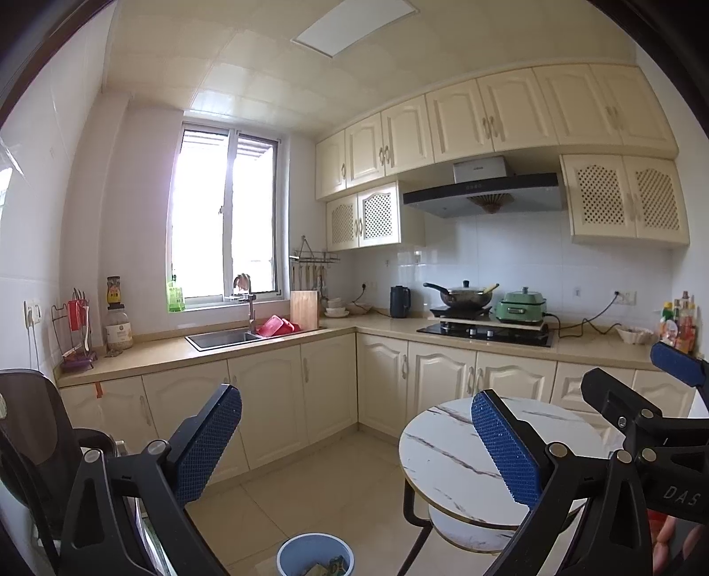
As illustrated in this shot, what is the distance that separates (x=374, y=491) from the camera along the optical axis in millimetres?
1334

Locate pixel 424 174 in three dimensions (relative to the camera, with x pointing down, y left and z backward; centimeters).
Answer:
(-94.8, -44.3, -178.0)

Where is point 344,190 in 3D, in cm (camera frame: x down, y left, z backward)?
(-100.1, 12.3, -220.9)

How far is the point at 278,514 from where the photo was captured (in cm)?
111.7

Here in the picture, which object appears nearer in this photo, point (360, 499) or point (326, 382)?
point (360, 499)

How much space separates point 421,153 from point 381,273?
1.149m

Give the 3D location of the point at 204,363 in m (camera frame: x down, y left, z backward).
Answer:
(0.237, 0.731, -1.202)

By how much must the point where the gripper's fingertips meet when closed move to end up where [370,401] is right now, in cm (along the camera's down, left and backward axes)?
(59.4, -7.6, -185.7)

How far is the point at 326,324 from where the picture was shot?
2027 millimetres

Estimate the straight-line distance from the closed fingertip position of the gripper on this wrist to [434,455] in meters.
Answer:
0.496

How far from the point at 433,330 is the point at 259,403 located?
1088 mm

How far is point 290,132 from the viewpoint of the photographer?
2194 mm

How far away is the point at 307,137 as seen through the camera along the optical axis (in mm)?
2301

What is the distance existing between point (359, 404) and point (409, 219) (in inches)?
56.03

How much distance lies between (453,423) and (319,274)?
6.588 ft

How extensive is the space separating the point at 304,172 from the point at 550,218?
6.686 ft

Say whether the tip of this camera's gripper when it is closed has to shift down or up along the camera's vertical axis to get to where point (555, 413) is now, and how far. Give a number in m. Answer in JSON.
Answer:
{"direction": "down", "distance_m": 0.234}

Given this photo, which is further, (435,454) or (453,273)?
(453,273)

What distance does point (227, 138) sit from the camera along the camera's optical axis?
189.0 centimetres

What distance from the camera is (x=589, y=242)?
51.15 inches

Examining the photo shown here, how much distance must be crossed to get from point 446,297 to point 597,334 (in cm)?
105.7

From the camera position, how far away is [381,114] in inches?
71.99

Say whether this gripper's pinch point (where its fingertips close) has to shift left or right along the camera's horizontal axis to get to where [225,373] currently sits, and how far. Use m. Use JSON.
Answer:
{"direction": "left", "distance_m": 0.657}

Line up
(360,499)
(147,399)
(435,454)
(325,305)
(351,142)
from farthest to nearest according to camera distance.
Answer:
(325,305) > (351,142) > (360,499) > (147,399) > (435,454)

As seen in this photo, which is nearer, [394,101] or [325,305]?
[394,101]

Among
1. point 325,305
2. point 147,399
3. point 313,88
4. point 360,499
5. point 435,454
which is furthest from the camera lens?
point 325,305

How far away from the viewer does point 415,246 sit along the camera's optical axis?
2.286m
